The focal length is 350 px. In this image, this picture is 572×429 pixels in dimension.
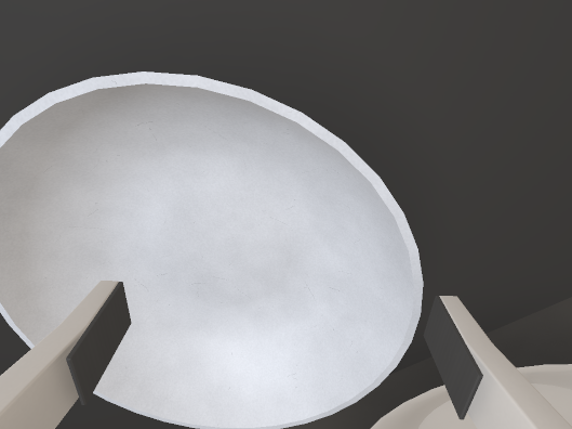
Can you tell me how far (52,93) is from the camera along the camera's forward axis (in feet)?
0.316

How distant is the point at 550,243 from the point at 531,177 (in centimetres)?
3.5

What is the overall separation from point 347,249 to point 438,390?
0.088 meters

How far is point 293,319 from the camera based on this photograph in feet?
0.576

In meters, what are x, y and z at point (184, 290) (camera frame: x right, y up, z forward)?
(-0.051, -0.038, 0.178)

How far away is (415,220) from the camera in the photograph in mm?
151

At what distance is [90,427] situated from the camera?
0.260 metres

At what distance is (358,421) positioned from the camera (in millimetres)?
230

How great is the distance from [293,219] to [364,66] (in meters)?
0.066

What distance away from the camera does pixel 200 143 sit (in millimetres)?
132

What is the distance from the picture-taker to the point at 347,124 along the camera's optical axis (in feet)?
0.435

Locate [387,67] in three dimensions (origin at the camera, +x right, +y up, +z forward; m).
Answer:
(0.036, 0.052, 0.122)

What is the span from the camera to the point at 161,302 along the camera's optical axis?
181 millimetres

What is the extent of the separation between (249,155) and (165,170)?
37 millimetres
